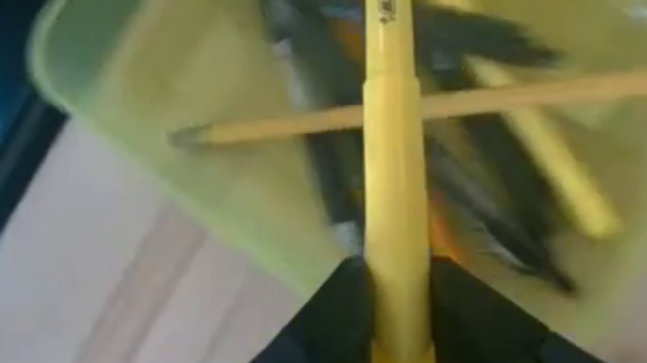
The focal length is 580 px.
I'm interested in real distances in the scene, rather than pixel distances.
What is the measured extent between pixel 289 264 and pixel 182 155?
0.213 feet

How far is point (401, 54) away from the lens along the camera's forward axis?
4.73 inches

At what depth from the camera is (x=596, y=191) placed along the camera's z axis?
17.0 cm

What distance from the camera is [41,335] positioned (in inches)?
9.34

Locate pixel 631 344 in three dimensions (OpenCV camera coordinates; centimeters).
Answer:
(9.0, 4.8, 16.4)

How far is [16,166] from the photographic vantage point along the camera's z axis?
0.869ft

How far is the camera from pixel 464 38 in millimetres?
183

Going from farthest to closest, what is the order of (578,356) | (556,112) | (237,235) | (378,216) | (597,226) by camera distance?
(237,235) → (556,112) → (597,226) → (378,216) → (578,356)

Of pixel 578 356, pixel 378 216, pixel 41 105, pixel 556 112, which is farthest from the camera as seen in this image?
pixel 41 105

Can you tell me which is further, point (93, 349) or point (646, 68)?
point (93, 349)

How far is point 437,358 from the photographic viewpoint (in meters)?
0.093

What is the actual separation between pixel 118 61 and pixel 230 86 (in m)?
0.055

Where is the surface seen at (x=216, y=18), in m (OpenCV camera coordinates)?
(-0.043, -0.067, 0.240)

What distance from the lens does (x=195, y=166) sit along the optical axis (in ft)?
0.754

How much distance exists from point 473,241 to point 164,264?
4.67 inches

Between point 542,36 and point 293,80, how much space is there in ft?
0.289

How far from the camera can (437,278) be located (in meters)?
0.096

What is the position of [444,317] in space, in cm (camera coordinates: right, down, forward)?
(1.9, 2.1, 8.8)

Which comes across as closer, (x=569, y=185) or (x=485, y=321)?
(x=485, y=321)

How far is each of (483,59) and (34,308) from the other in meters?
0.202

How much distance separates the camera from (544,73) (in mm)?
186

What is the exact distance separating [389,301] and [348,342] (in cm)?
2.5

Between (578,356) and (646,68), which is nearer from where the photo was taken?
(578,356)
